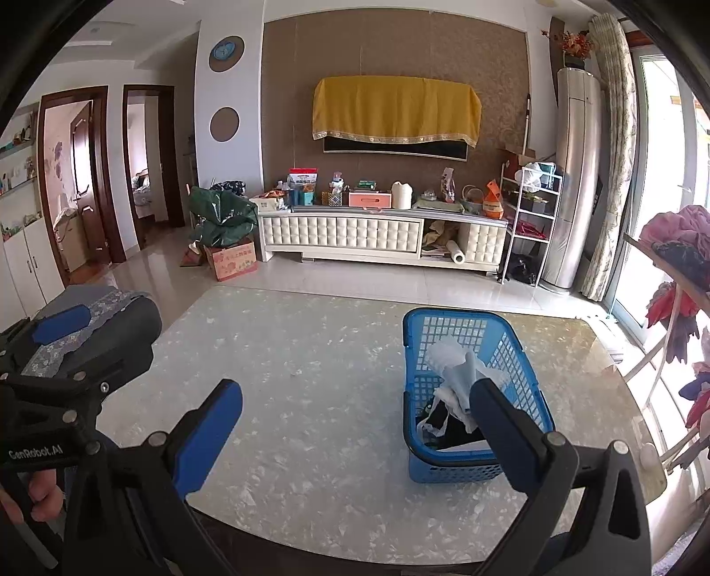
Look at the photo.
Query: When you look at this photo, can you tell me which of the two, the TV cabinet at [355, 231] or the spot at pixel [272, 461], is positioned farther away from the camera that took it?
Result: TV cabinet at [355, 231]
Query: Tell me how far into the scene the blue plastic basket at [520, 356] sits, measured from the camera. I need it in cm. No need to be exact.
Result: 33
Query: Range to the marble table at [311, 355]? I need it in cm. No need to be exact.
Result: 51
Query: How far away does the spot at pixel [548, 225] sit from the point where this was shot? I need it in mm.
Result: 1471
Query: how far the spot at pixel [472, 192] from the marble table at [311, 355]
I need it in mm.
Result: 1646
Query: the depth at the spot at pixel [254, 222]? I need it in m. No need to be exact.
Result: 1.63
